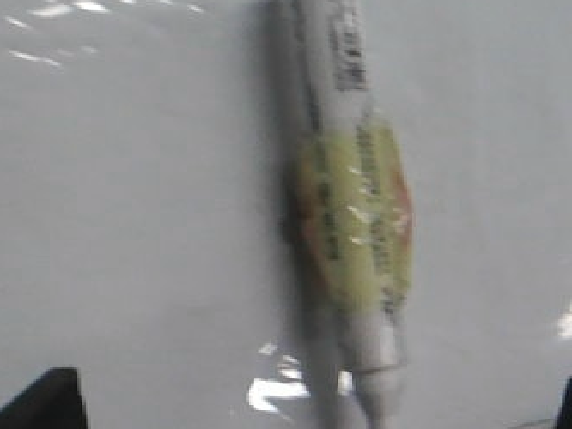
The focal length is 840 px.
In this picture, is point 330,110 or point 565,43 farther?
point 565,43

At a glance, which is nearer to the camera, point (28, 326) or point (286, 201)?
point (28, 326)

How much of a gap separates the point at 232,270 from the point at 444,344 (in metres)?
0.062

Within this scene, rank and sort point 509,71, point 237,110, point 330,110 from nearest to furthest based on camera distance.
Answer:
point 330,110 → point 237,110 → point 509,71

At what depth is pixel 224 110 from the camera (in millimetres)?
217

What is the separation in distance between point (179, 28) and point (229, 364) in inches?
3.37

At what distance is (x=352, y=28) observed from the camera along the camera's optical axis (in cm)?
20.2

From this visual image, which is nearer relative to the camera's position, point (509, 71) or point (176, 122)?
point (176, 122)

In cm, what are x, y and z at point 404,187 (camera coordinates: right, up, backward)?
(2.9, 0.7, -20.6)

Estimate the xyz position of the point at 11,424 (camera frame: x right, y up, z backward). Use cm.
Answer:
(-3.0, -2.3, -9.5)

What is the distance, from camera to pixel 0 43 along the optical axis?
0.204 m

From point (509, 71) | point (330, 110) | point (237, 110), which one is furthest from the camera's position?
point (509, 71)

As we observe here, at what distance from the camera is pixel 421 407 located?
22.5 cm

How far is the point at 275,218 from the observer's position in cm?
21.9

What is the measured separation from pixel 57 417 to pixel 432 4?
174mm

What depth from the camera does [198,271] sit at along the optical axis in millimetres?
211

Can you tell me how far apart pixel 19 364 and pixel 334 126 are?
0.297 ft

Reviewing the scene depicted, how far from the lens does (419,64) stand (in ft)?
0.767

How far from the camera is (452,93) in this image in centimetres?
23.6

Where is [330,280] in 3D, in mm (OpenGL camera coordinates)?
(11, -16, -205)

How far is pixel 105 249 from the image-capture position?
0.675ft

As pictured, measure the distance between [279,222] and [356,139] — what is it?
34mm
